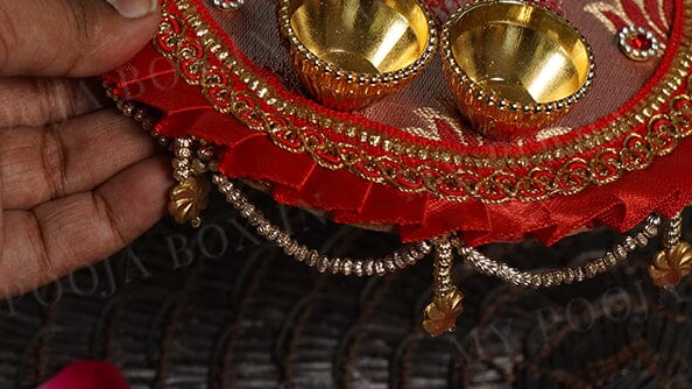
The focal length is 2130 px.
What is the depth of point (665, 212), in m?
0.49
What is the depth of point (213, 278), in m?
0.54
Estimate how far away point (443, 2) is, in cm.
51.6
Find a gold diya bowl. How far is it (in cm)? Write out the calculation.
Location: (354, 36)
Edges: (279, 18), (431, 56)
Apparent size = sqrt((431 - 279)^2 + (56 - 18)^2) = 157 px
Physical size ≈ 3.7 cm
Distance from the camera = focal length * physical size / apparent size = 2130 * 3.7 / 157 = 50.2 cm
